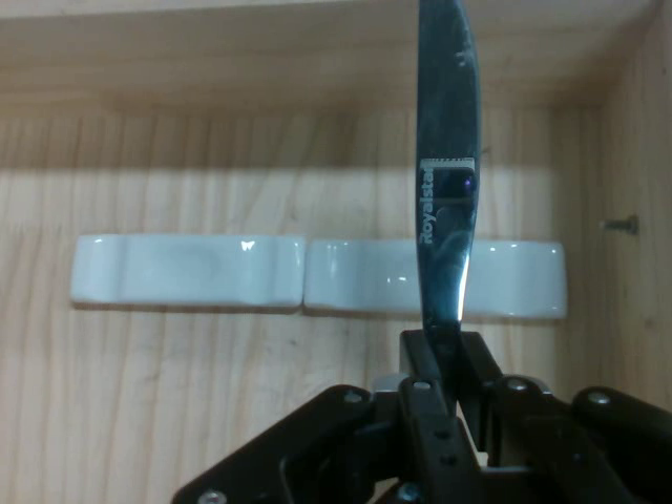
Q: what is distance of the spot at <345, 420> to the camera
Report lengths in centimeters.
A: Maybe 12.5 cm.
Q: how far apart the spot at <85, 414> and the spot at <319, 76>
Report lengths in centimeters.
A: The distance is about 18.9 cm.
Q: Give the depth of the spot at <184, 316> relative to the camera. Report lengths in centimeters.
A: Approximately 30.2 cm.
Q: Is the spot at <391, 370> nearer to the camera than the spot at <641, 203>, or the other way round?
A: It looks like the spot at <641, 203> is nearer.
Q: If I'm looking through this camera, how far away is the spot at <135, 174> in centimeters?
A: 32.2 cm or so.
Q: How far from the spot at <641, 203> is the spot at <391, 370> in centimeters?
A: Roughly 12.2 cm.
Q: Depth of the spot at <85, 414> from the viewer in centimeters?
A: Roughly 29.9 cm from the viewpoint.
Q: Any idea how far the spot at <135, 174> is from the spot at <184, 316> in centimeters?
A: That's roughly 7.8 cm.
